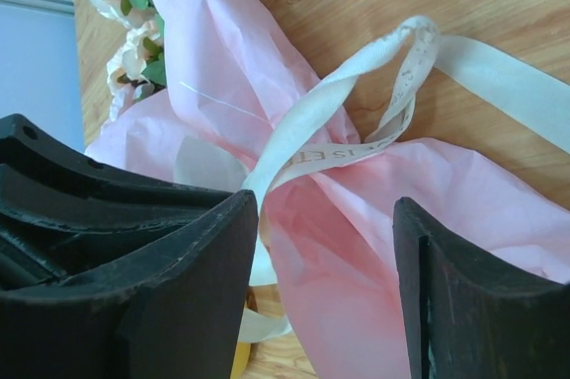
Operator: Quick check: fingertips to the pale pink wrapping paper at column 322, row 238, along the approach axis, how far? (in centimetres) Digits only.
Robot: 2.6
